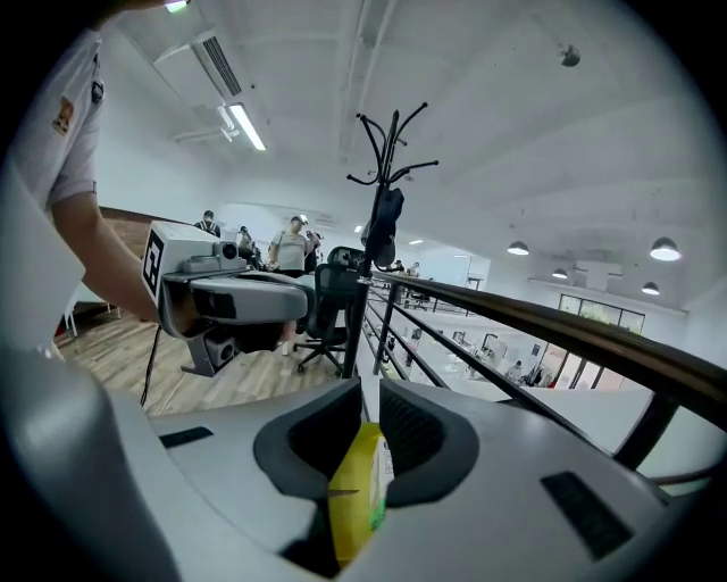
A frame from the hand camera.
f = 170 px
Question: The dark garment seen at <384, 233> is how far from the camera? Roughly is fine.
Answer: 60 centimeters

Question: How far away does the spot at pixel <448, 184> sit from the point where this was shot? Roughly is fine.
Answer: 387 centimeters

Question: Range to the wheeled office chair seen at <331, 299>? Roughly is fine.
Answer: 142 centimeters

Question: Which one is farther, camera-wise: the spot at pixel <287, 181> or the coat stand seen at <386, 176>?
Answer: the spot at pixel <287, 181>

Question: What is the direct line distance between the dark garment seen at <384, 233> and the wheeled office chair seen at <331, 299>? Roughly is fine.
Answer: 93 centimeters

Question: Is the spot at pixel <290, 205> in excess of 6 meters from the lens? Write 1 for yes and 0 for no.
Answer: 0

